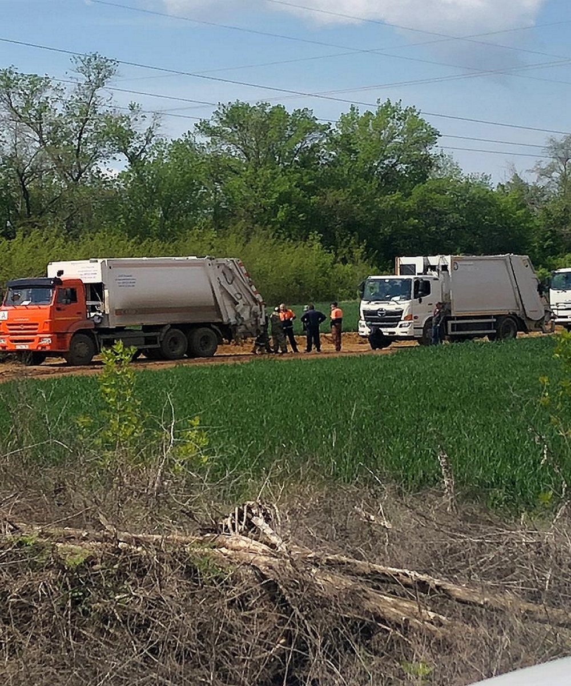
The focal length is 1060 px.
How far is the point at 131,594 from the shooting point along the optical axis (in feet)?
19.0

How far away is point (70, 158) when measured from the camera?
207 ft

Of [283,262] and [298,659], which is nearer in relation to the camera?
[298,659]

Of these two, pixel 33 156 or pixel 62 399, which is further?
pixel 33 156

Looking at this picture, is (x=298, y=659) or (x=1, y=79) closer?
(x=298, y=659)

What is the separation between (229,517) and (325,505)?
94 centimetres

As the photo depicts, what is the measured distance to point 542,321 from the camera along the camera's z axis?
124 feet

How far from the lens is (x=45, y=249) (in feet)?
160

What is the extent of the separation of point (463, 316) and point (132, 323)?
1171cm

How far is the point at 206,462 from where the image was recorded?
7.28 metres

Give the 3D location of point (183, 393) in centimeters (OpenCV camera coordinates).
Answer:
(-180, 88, 1883)

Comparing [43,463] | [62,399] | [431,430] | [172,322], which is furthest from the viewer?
[172,322]

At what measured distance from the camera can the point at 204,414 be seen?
14.8 m

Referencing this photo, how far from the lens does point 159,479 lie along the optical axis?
6.66 metres

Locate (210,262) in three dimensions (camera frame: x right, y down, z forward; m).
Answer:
(-2.21, -2.39, 31.52)

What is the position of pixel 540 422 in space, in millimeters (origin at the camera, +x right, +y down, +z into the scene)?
(3048, 945, 12727)

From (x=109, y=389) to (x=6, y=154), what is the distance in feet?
185

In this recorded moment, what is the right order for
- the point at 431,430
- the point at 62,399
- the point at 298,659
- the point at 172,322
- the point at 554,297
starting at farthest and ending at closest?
the point at 554,297, the point at 172,322, the point at 62,399, the point at 431,430, the point at 298,659

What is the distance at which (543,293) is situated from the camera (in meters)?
38.3

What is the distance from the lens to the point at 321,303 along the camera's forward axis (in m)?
61.5

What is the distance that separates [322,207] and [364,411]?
63.4 m

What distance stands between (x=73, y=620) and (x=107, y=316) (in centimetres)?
2374

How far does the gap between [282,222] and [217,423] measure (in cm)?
6116
